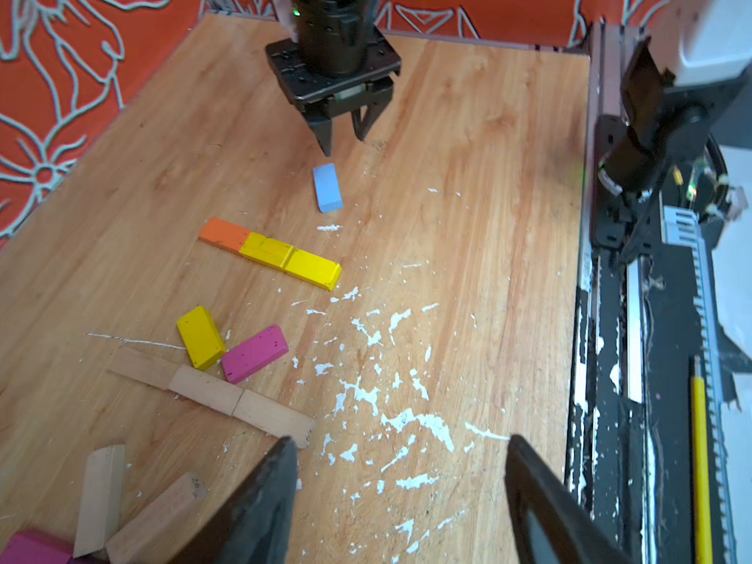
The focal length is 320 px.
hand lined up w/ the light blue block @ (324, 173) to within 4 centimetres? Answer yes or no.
no
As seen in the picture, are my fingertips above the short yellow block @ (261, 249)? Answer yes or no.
no
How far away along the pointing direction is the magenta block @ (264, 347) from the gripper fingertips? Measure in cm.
19.3 centimetres
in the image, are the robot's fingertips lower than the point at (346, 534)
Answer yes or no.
no
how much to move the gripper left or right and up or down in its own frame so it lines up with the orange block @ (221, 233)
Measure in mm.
left 220 millimetres, down 47 millimetres
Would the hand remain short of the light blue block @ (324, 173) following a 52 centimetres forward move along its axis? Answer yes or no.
no
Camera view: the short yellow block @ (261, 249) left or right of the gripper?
left
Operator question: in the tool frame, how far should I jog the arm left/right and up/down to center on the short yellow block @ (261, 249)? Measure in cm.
left 16.3 centimetres, down 5.7 centimetres
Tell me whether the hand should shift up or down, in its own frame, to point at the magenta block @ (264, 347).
down
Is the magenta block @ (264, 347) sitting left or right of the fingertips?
left
